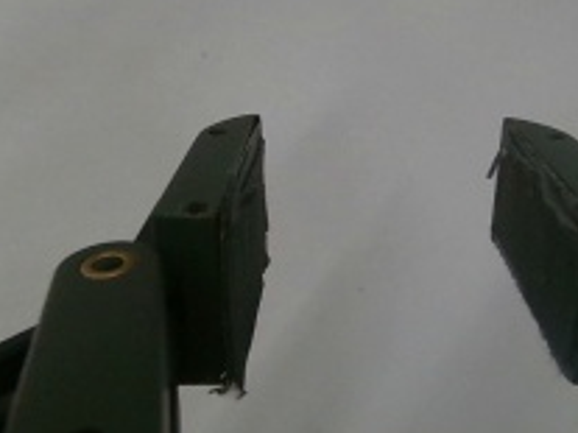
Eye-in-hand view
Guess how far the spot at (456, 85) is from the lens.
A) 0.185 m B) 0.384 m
A) 0.185 m
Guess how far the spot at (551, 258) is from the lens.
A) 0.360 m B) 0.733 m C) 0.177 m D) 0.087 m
D) 0.087 m
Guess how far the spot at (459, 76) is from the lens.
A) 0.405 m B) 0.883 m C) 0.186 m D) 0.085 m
C) 0.186 m
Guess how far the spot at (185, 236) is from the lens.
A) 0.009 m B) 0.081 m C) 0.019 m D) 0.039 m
B) 0.081 m
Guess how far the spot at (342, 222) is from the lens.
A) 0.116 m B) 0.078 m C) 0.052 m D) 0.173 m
D) 0.173 m
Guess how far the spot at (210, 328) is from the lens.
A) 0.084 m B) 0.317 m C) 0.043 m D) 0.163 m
A) 0.084 m
